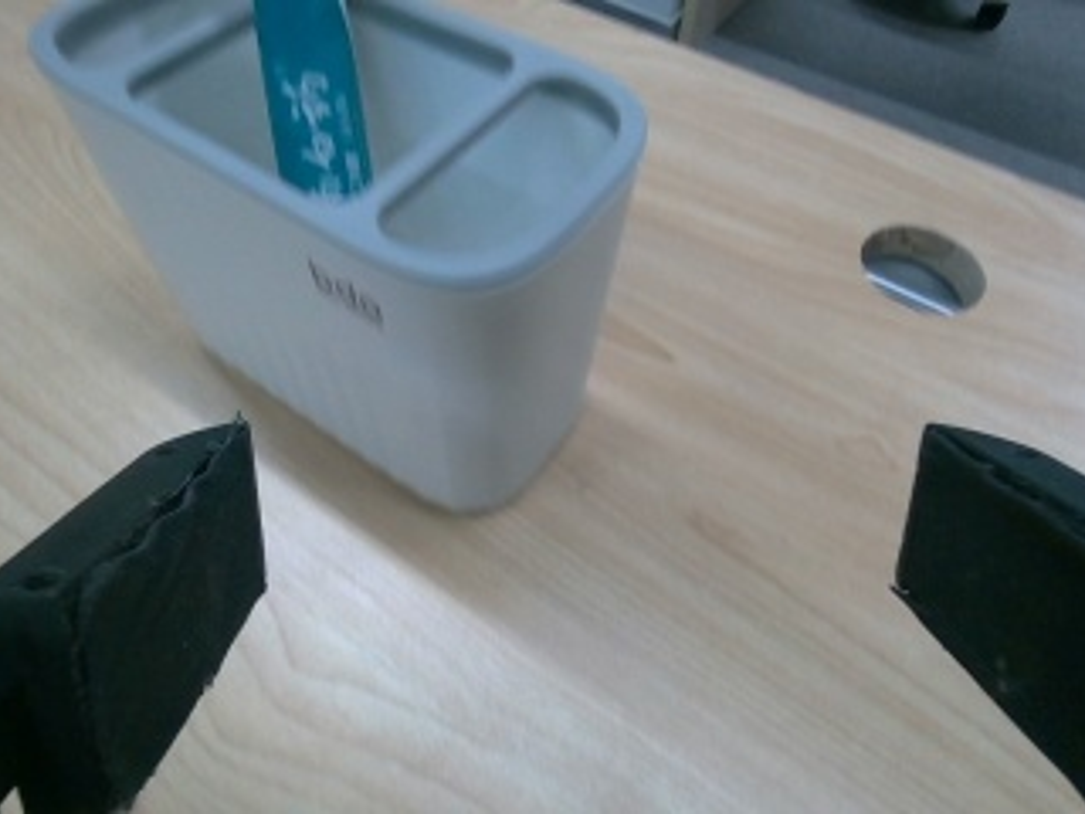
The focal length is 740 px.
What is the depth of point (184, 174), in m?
0.17
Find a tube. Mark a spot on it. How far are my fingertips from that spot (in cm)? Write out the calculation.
Where the fingertips would meet: at (575, 449), depth ≈ 11.2 cm
Tube: at (313, 103), depth ≈ 18.5 cm
Ahead = object depth − fingertip depth = 18.5 − 11.2 = 7.3 cm
Right of the fingertips ≈ -6.0 cm
Down from the fingertips ≈ -8.3 cm
Total distance = √(ahead² + right² + down²) = √(7.3² + (-6.0)² + (-8.3)²) = 12.6 cm
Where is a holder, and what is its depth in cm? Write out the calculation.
Position in the image: (361, 323)
Opposite edges: (59, 101), (599, 320)
Size in the image = √((599 − 59)² + (320 − 101)²) = 583 px
Physical size ≈ 14.4 cm
Distance from the camera = focal length × physical size ÷ size in the image = 740 × 14.4 ÷ 583 = 18.3 cm
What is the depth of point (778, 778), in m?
0.19
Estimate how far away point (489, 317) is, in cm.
15.5
